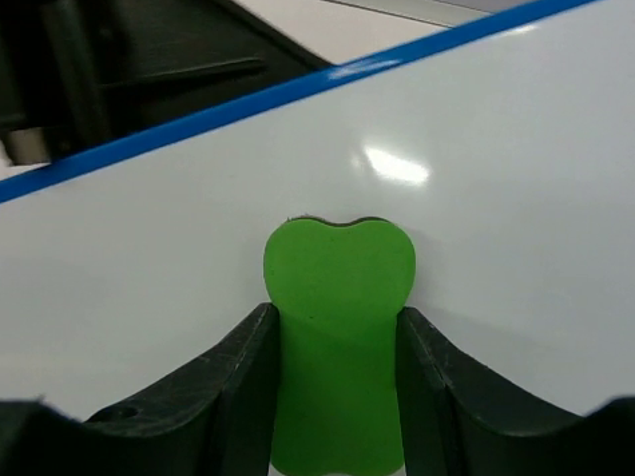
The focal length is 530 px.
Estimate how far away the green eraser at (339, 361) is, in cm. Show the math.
Actual size ≈ 6.6 cm
Edges: (339, 223), (339, 473)
Size in pixels = 473 - 223 = 250 px
Depth = focal length * actual size / size in pixels = 530 * 6.6 / 250 = 14.0 cm
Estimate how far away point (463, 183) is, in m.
0.146
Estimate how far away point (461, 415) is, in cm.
7.0
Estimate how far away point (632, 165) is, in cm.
14.5
